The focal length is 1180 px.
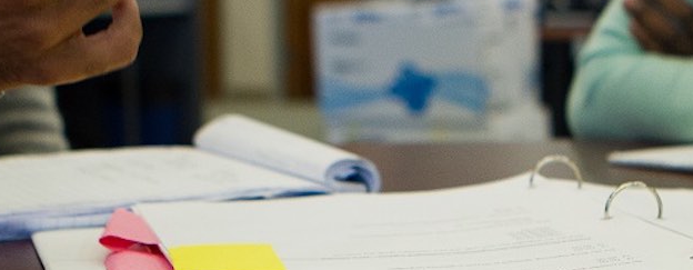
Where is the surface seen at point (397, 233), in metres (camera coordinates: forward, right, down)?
(0.61, 0.03, 0.05)

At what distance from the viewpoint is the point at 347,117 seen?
9.60 ft

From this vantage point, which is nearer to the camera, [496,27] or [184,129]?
[496,27]

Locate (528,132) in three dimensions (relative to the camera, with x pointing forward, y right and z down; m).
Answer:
(2.89, 0.45, -0.01)

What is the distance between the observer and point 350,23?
114 inches

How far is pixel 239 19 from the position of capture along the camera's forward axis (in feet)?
23.9

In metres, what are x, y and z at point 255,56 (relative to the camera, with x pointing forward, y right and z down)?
(7.30, -0.56, -0.49)

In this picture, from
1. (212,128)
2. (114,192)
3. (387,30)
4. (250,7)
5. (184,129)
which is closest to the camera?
(114,192)

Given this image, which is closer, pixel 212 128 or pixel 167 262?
pixel 167 262

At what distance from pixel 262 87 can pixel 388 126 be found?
14.8 feet

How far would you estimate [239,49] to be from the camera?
24.0 ft

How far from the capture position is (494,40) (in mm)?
2879

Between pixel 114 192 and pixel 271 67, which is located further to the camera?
pixel 271 67

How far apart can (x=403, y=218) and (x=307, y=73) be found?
661cm

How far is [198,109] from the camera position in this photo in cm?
344

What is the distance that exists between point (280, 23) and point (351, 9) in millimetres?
4322

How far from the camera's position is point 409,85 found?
2.86m

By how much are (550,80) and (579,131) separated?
201 centimetres

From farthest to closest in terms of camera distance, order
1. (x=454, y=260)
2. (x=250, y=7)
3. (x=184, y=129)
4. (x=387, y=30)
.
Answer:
(x=250, y=7), (x=184, y=129), (x=387, y=30), (x=454, y=260)

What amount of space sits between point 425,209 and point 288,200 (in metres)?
0.10

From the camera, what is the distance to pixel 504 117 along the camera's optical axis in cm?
286

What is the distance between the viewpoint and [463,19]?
2851mm

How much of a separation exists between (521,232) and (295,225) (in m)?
0.12
